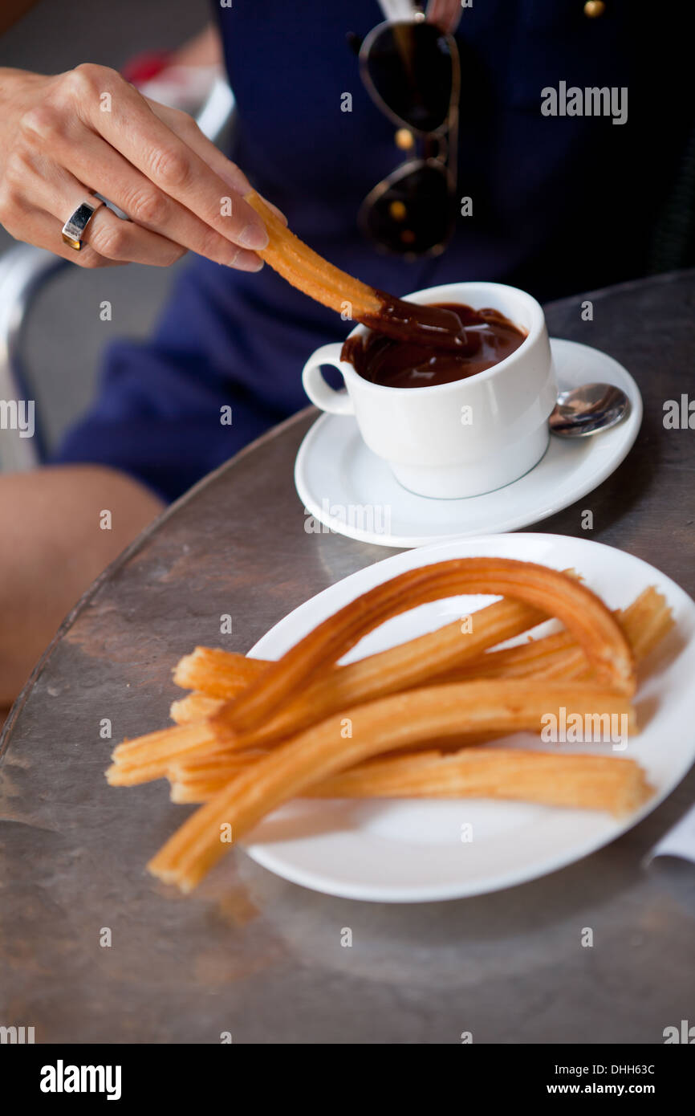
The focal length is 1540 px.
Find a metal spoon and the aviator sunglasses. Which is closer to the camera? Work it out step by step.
Metal spoon: at (588, 409), depth ≈ 66.4 cm
Aviator sunglasses: at (423, 123), depth ≈ 84.6 cm
Depths: 66.4 < 84.6
Closer: metal spoon
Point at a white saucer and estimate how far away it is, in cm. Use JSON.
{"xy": [425, 519], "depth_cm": 64.9}
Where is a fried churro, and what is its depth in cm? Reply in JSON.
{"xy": [366, 743], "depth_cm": 51.3}
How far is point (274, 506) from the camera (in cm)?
71.0
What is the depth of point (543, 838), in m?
0.494
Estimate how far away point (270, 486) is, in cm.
72.4
